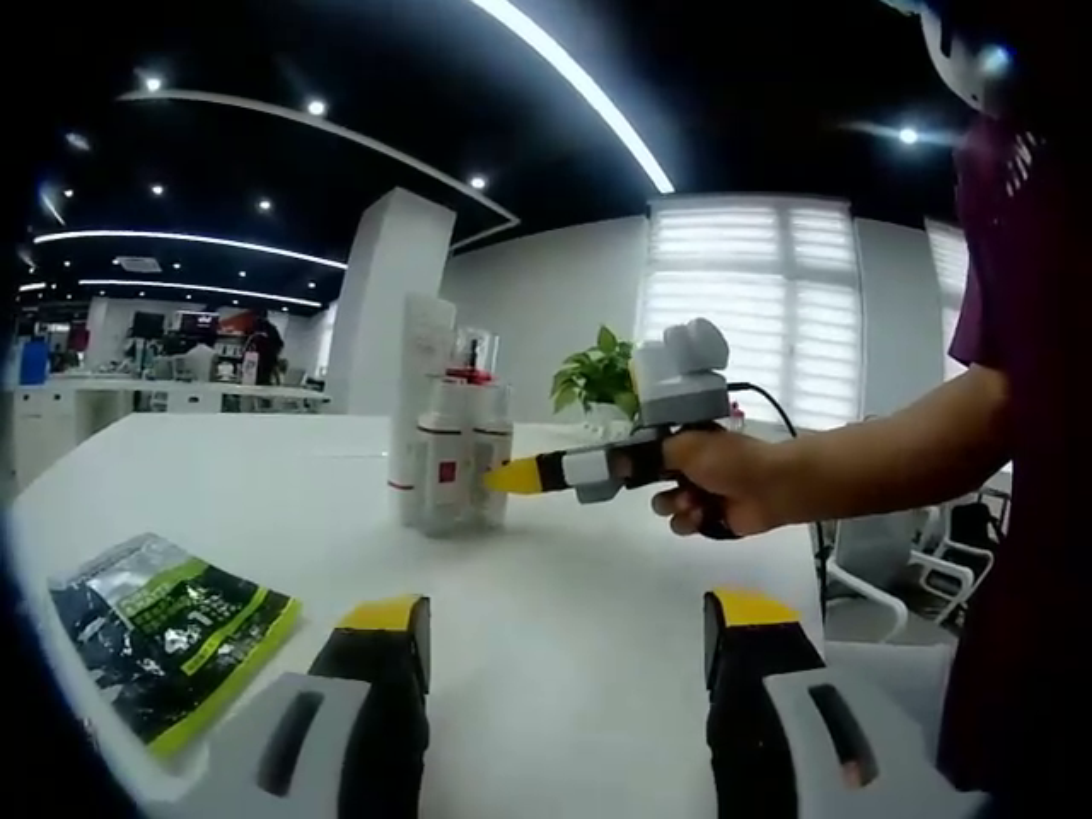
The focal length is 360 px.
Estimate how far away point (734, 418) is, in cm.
102.0
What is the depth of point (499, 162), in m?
2.29
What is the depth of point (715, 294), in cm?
227.1
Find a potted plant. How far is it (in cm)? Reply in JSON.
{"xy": [592, 379], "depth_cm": 112.7}
